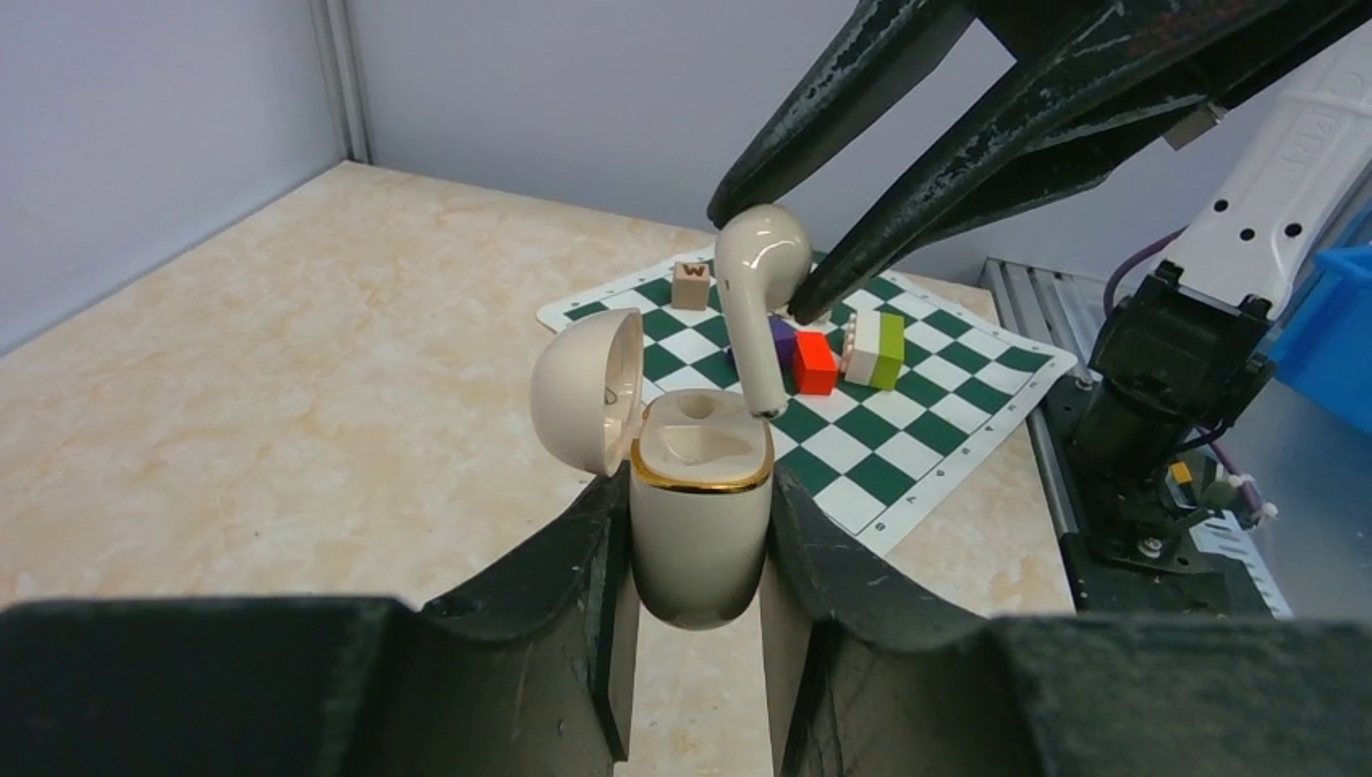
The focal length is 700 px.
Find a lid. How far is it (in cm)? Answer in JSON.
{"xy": [588, 371], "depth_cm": 9.9}
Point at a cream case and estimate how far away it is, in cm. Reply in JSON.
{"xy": [693, 441], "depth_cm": 10.5}
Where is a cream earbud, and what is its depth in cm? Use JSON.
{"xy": [764, 258], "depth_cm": 9.9}
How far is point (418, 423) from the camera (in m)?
0.461
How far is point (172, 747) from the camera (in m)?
0.030
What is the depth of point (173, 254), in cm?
60.5
